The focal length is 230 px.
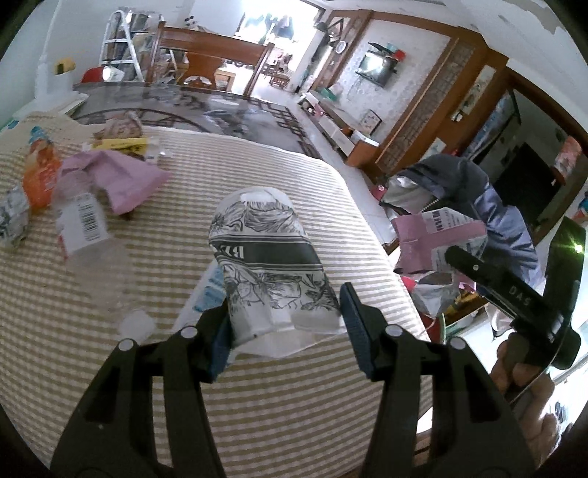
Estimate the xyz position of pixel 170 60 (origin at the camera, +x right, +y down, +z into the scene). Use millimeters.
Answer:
(-930, -1298, 1172)

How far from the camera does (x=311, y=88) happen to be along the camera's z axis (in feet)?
12.29

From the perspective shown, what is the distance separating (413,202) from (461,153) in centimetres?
177.7

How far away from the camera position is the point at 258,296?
90mm

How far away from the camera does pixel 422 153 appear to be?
2.06 m

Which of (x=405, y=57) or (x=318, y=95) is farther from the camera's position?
(x=318, y=95)

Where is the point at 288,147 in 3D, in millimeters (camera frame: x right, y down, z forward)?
(-9, -189, 488)

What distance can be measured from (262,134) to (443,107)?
2.27 meters

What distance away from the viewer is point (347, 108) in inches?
120.87

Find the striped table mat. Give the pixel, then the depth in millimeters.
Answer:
(257, 397), 154 millimeters

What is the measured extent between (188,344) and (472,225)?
0.767 feet

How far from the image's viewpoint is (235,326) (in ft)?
0.28

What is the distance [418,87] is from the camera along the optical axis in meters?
1.97

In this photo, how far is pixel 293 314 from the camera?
8.9 cm

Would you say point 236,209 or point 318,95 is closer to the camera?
point 236,209

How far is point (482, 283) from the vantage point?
133 millimetres

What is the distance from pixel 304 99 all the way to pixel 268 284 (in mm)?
4165

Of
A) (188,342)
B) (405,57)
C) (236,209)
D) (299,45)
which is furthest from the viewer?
(299,45)
